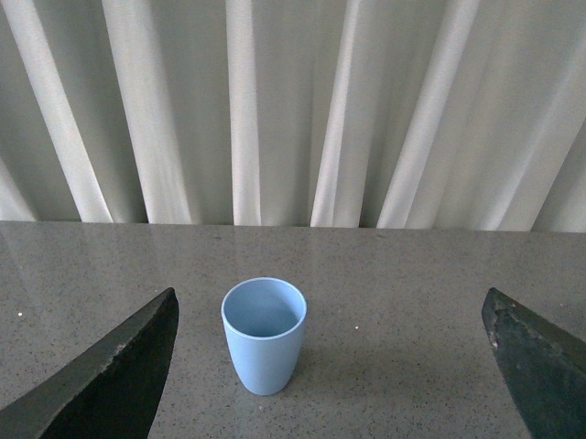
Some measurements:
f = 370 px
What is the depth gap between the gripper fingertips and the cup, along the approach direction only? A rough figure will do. 21 centimeters more.
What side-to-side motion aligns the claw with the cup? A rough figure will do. Probably 4 centimeters left.
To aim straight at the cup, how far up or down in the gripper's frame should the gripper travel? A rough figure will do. Moving 20 centimeters down aligns it.
